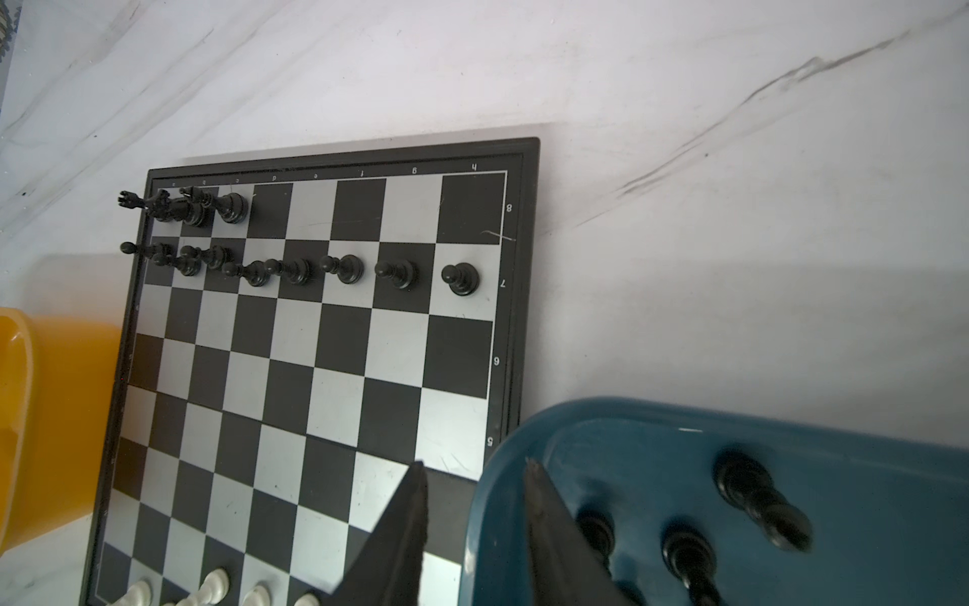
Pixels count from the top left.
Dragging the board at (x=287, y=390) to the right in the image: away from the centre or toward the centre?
toward the centre
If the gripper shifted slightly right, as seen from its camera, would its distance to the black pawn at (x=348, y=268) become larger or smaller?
larger
